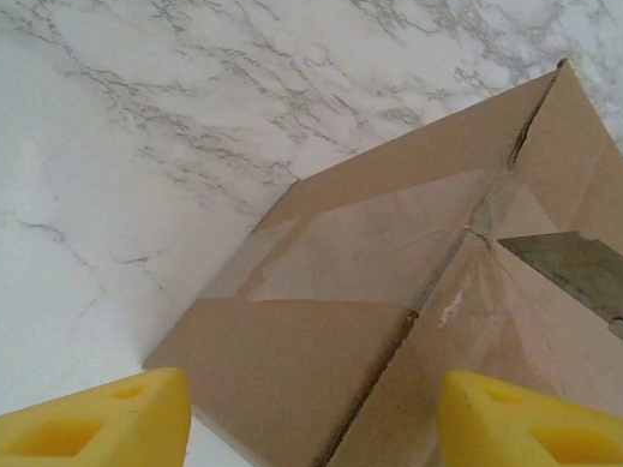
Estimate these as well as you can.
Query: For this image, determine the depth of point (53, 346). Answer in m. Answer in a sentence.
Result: Point (53, 346) lies at roughly 0.205 m from the camera.
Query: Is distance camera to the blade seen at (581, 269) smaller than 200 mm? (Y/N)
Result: Y.
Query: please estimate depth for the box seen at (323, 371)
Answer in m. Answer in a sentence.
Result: Seen from the camera, the box seen at (323, 371) lies at a depth of 0.102 m.
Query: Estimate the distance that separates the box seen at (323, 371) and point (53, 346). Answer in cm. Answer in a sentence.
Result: The Euclidean distance from the box seen at (323, 371) to point (53, 346) measures 15.7 cm.
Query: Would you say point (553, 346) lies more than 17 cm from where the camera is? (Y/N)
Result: N.
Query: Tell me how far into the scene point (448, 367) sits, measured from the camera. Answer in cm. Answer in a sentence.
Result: Point (448, 367) lies at roughly 9.7 cm from the camera.
